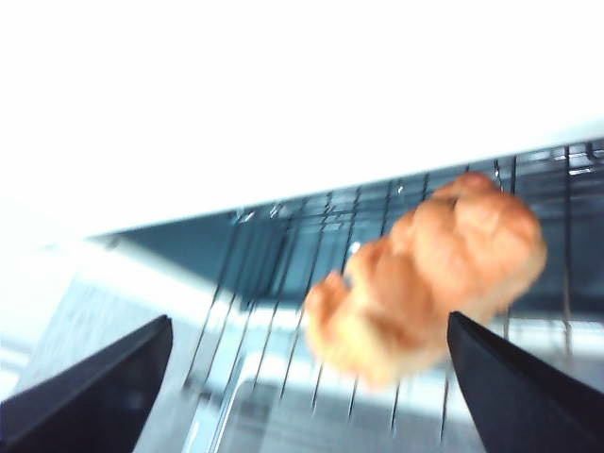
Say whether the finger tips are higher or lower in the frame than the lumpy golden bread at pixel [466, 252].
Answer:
The finger tips are lower in the frame.
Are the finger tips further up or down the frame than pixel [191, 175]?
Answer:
The finger tips are further down in the frame.
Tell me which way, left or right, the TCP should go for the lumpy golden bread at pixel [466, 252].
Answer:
Relative to the end effector, the lumpy golden bread at pixel [466, 252] falls on the right.
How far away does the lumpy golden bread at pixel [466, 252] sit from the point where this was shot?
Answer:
The depth of the lumpy golden bread at pixel [466, 252] is 6.3 inches.
